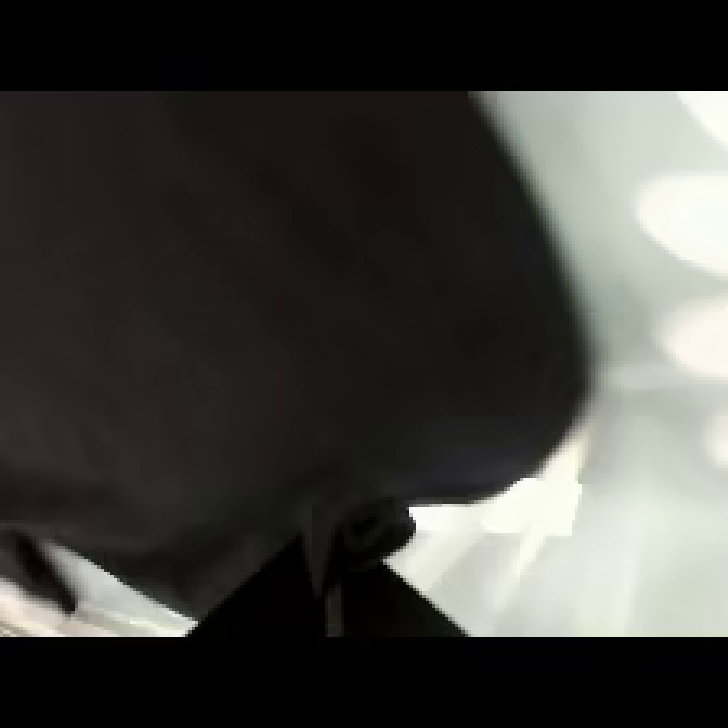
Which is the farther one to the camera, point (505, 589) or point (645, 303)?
point (505, 589)

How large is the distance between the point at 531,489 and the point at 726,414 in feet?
0.181

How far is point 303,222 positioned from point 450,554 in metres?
0.110

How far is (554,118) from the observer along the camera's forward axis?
13.7cm

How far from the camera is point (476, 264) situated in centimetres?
16.4

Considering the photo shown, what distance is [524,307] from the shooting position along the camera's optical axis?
0.162 m

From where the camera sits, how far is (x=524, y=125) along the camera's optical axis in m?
0.141

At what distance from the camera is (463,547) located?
0.221 m

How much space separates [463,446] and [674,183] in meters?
0.085

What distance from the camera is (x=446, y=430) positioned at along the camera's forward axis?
0.194 metres

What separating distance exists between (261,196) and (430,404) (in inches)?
2.65

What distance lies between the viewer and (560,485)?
18.4 cm

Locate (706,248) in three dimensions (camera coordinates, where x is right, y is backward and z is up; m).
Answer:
(0.068, -0.131, 0.027)

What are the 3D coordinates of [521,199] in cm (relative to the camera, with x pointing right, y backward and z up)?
(4.1, -14.9, 4.1)

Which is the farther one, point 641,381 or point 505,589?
point 505,589

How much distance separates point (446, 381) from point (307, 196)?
5.7 centimetres

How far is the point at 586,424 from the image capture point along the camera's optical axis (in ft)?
0.554

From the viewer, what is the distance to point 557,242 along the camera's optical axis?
0.488ft

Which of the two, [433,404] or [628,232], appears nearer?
[628,232]

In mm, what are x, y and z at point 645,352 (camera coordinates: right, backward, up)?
(66, -150, 10)
